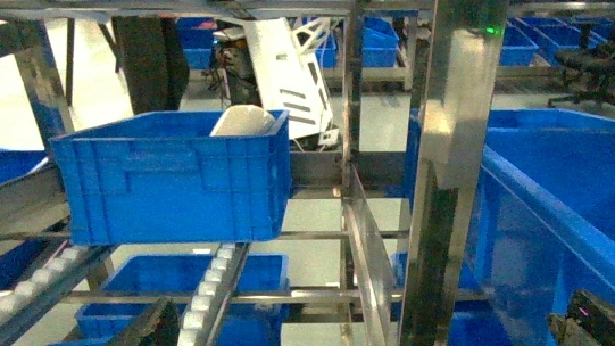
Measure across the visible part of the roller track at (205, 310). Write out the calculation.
Physical span ≈ 4.4 cm
Edge pixels: (189, 304), (223, 317)
Span in pixels = √((223 − 189)² + (317 − 304)²) = 36 px
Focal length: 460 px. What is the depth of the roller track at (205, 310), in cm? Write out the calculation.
Distance from the camera = focal length × physical span / span in pixels = 460 × 4.4 / 36 = 56.2 cm
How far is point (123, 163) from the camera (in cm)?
64.2
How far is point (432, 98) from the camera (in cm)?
25.9
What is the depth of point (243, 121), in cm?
94.8
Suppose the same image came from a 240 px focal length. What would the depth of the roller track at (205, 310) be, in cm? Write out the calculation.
Distance from the camera = focal length × physical span / span in pixels = 240 × 4.4 / 36 = 29.3 cm
